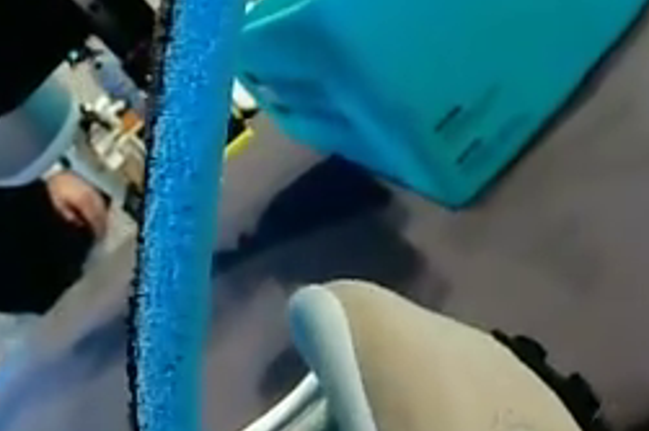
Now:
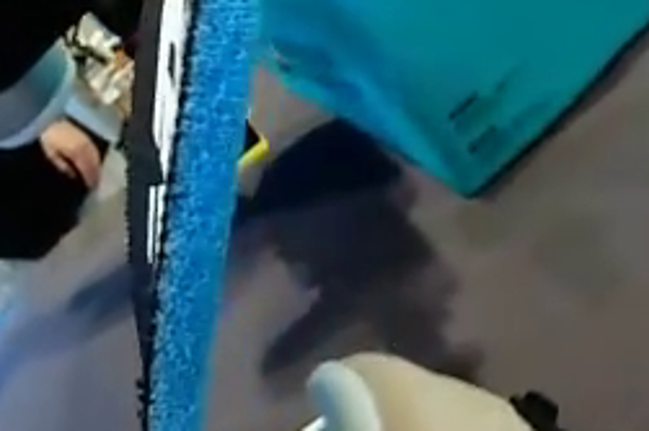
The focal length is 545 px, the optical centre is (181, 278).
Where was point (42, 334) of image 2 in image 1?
[47, 378]
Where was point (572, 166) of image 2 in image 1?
[555, 170]
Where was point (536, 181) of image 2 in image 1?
[522, 188]
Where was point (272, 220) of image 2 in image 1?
[269, 253]
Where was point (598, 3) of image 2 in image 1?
[572, 18]
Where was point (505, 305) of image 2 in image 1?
[497, 302]
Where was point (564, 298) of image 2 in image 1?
[554, 287]
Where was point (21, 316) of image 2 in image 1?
[27, 363]
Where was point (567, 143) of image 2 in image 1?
[550, 150]
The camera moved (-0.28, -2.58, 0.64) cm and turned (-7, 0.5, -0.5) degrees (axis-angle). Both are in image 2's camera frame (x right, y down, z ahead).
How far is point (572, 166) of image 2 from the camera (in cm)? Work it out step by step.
Match in image 1: (555, 170)
Lens distortion: too large to triangulate
Depth by eye ≈ 21.4 cm
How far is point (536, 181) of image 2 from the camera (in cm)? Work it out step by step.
Match in image 1: (522, 188)
Lens distortion: too large to triangulate
Depth by eye ≈ 22.8 cm
